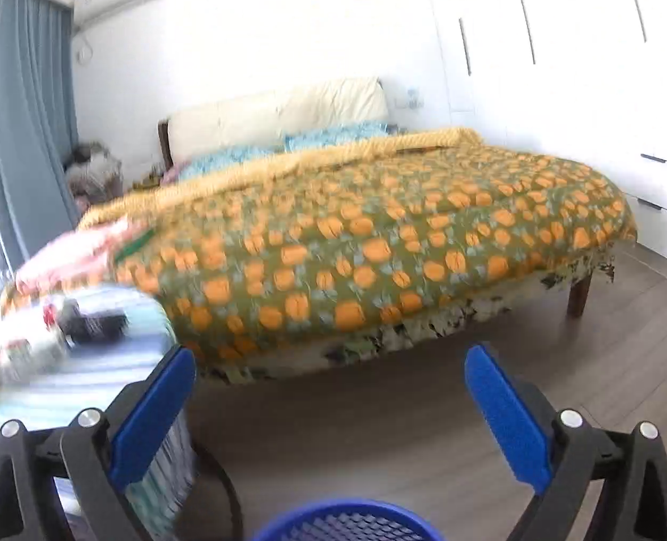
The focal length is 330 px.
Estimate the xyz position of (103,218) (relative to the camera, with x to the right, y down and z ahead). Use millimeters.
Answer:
(-927, -201, 1070)

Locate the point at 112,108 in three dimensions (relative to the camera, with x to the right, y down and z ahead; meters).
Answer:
(-1.829, -1.324, 2.003)

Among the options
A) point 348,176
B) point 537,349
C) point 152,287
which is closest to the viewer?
point 152,287

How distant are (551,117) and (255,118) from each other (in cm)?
196.8

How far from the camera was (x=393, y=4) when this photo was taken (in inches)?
79.99

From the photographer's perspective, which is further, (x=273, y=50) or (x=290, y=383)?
(x=273, y=50)

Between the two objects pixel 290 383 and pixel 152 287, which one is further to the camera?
pixel 290 383

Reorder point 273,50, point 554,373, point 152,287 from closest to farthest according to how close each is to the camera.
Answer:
point 152,287 < point 554,373 < point 273,50

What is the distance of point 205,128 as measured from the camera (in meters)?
2.104

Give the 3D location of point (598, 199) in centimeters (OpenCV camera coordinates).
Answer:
(72.6, -18.6, 66.1)

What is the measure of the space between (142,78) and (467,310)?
2.751 m

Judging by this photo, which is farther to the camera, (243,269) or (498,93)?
(498,93)

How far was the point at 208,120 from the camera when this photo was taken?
6.874 ft

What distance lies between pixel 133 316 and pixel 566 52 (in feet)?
6.869

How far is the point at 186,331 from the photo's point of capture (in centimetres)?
56.3

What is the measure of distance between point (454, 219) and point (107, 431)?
67.4 cm

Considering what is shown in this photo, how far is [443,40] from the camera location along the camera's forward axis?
2219mm

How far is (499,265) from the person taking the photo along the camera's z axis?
591 mm

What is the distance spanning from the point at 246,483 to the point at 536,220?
0.882 m

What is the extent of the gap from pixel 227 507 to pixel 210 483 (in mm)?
79

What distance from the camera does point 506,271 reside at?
599mm

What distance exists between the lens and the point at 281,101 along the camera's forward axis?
2.132 meters

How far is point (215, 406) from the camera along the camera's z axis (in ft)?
2.735
